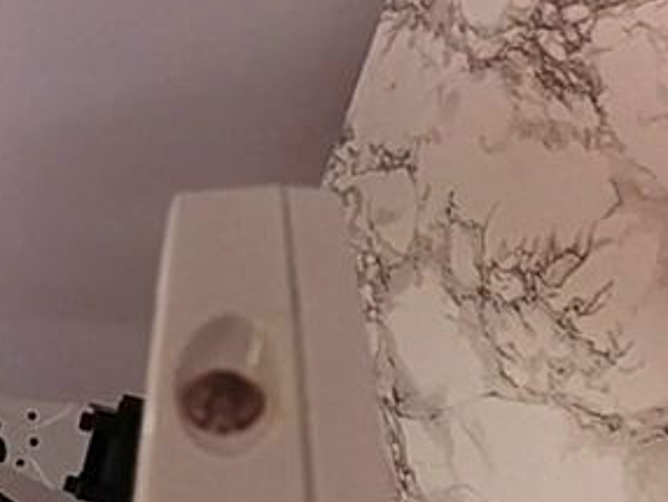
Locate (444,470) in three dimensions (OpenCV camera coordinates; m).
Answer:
(0.057, 0.110, 0.396)

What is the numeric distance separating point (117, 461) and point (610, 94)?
0.395 m

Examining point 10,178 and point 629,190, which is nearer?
point 629,190

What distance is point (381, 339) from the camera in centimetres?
50.9

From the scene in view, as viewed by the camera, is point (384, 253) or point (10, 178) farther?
point (10, 178)

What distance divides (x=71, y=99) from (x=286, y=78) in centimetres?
20.1

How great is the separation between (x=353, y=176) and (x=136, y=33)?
0.804ft

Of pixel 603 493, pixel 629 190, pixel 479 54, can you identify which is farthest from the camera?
pixel 479 54

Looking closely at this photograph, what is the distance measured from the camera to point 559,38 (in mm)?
409

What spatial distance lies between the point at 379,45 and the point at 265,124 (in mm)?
141

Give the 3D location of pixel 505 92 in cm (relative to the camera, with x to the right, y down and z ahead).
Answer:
(9.9, -8.9, 44.9)

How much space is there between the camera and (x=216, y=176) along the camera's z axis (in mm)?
751

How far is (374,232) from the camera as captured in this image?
573 millimetres

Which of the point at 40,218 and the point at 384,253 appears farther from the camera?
the point at 40,218

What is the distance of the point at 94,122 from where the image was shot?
70.9 cm

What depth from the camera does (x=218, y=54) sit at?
2.373 feet

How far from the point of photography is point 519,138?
0.422 m

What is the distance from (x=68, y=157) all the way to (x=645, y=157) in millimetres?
543

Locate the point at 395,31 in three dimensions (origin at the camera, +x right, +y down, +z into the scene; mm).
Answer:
(53, -179, 646)

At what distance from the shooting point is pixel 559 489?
1.025 ft

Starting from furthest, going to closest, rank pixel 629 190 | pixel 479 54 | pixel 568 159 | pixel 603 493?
pixel 479 54 > pixel 568 159 > pixel 629 190 > pixel 603 493

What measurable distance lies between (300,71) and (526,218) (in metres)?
0.402

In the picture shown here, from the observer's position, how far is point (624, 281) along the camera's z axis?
1.035 ft
